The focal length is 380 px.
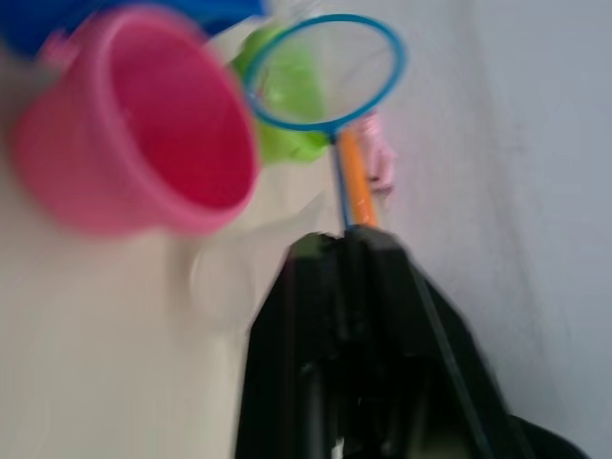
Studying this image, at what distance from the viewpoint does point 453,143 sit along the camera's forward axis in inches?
27.96

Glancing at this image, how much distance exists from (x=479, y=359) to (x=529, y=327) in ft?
2.719

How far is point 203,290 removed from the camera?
0.870 ft

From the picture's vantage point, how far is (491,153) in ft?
2.280

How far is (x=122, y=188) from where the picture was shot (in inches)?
6.13

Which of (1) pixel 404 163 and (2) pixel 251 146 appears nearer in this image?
(2) pixel 251 146

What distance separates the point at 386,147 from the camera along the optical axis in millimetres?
732

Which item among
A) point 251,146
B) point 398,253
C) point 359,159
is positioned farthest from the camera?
point 359,159

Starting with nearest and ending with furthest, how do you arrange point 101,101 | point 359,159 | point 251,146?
point 101,101 → point 251,146 → point 359,159

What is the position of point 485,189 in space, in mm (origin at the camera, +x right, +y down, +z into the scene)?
(342, -70, 713)

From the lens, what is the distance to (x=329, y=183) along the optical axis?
0.533 metres

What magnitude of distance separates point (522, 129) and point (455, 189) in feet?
0.509

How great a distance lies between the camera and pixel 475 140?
0.698 metres

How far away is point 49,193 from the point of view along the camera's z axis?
0.178 meters

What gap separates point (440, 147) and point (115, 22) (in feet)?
2.181

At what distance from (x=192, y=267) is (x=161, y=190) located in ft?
0.367

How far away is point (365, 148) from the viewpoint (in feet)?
2.322

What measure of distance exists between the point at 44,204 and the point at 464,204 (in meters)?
0.707

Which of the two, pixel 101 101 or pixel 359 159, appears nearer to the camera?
pixel 101 101

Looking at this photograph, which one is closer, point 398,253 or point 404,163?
point 398,253

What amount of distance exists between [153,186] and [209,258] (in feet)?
0.418

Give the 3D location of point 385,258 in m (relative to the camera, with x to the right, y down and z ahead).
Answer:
(0.015, 0.006, 0.071)

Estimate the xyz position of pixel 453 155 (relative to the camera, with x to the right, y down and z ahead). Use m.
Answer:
(0.282, -0.137, 0.715)
